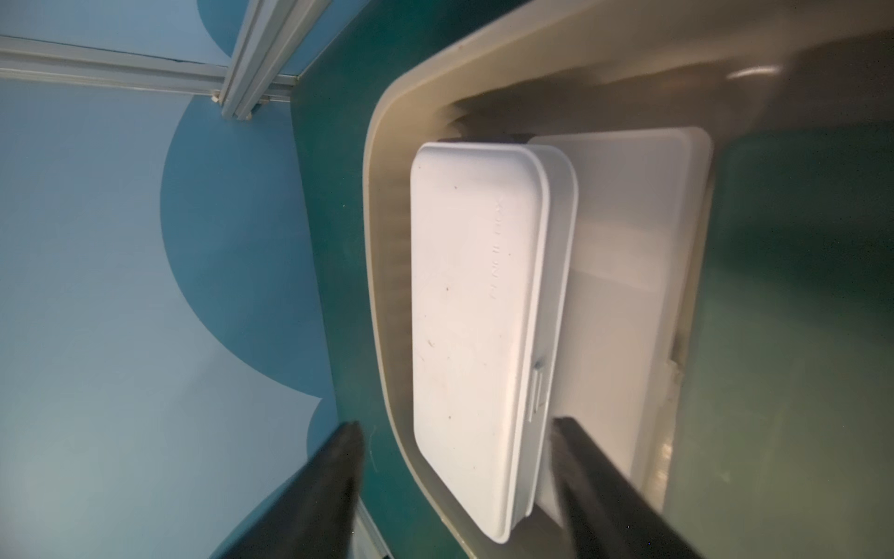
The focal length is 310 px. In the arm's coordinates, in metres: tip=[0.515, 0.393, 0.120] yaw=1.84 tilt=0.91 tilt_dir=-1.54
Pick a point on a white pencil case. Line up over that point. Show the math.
White pencil case: at (475, 314)
Going straight down, the gripper lands at: (615, 346)
Gap right in the picture ≈ -0.044 m
Gap up in the picture ≈ 0.015 m
Picture right, in the arm's axes = (cos(yaw), sin(yaw)) = (cos(1.84), sin(1.84)) = (-0.266, 0.964)
Picture up, in the arm's axes = (-sin(yaw), cos(yaw)) = (-0.964, -0.266)
Move = gap right × picture right + gap up × picture up = -0.044 × (-0.266, 0.964) + 0.015 × (-0.964, -0.266) = (-0.003, -0.046) m
New position = tip + move = (0.515, 0.393) + (-0.003, -0.046) = (0.512, 0.347) m
Distance to move = √((-0.003)² + (-0.046)²) = 0.046 m
Lined up before moving (within 0.02 m)? 0.046 ≥ 0.02, so no
